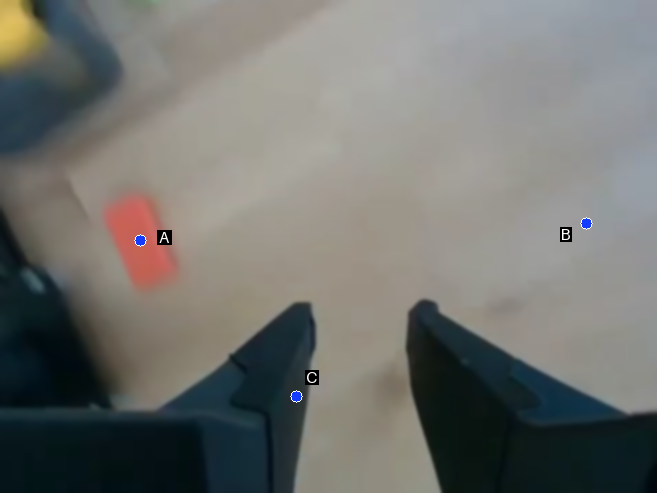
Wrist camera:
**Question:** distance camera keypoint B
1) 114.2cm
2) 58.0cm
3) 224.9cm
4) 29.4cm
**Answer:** 4

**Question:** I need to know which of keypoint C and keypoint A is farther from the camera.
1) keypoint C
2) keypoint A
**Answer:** 2

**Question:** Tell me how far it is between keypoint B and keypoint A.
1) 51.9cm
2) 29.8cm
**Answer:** 2

